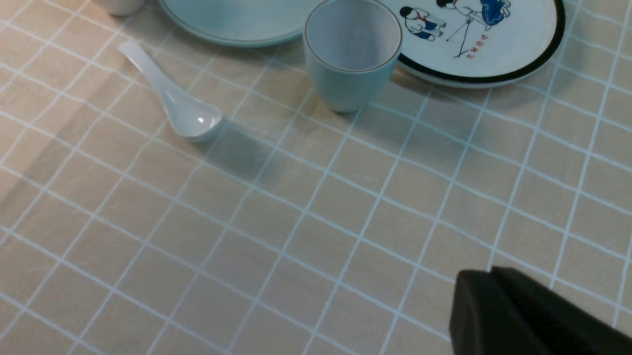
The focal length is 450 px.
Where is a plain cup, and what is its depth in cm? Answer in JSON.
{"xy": [352, 33], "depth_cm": 36.4}
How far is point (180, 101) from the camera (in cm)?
38.4
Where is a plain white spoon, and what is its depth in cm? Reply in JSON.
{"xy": [194, 115], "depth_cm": 37.9}
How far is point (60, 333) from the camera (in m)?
0.314
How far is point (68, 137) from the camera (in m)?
0.375
